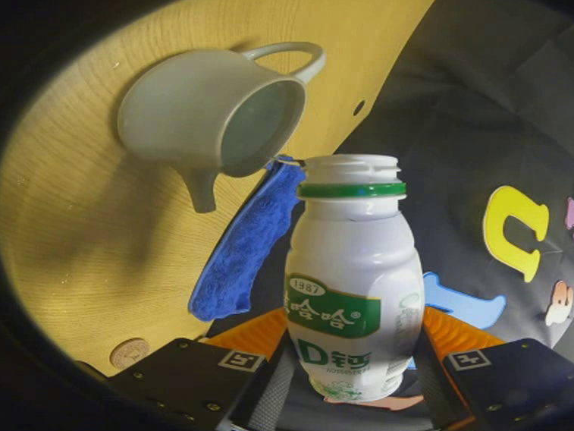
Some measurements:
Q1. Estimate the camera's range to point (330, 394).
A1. 9.3 cm.

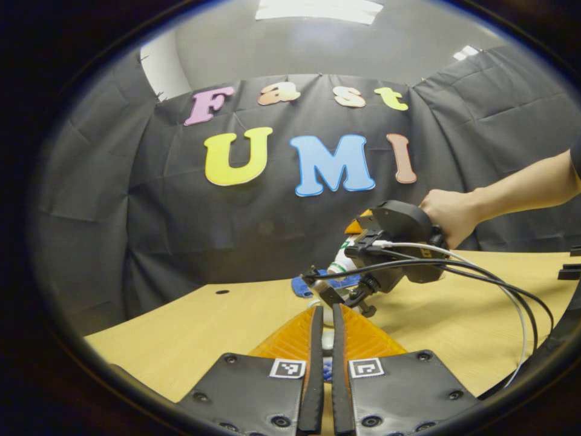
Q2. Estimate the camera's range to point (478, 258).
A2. 41.8 cm.

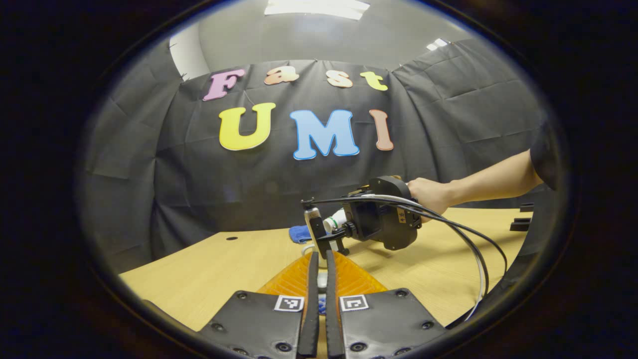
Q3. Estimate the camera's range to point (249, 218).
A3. 76.3 cm.

